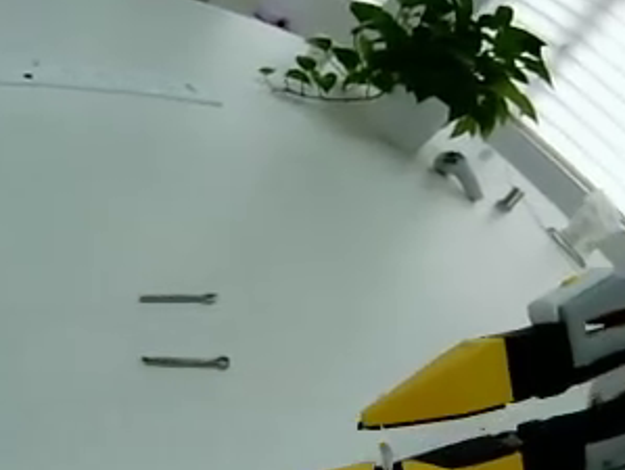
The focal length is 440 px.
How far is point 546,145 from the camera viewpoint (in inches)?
83.45

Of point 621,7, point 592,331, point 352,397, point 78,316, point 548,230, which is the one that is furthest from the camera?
point 621,7

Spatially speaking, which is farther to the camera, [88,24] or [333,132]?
[333,132]

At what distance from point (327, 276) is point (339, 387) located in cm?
11.5

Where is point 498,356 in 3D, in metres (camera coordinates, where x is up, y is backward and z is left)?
(-0.036, -0.120, -0.055)

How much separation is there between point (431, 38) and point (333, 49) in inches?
7.01

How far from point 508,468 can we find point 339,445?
150 millimetres

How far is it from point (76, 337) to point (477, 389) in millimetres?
198

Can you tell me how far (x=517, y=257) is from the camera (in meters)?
0.756

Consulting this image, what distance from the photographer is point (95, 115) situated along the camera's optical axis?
0.377m

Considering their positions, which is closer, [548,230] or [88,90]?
[88,90]

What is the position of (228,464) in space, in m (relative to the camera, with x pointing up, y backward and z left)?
(-0.113, -0.198, 0.045)

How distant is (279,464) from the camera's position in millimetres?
212

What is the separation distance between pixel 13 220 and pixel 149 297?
0.352ft

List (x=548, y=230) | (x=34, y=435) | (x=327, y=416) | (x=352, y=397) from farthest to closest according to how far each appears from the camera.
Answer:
(x=548, y=230)
(x=352, y=397)
(x=327, y=416)
(x=34, y=435)

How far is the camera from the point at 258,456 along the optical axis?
0.211 meters

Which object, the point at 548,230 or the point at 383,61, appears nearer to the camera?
the point at 383,61

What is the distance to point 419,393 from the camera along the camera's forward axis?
0.396 feet

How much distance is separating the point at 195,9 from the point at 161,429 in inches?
38.79

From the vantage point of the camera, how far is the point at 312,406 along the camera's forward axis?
257 mm

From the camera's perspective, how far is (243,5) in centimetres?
299.2

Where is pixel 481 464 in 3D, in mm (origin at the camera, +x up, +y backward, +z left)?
(-68, -111, -48)

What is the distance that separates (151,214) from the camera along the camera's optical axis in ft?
1.044
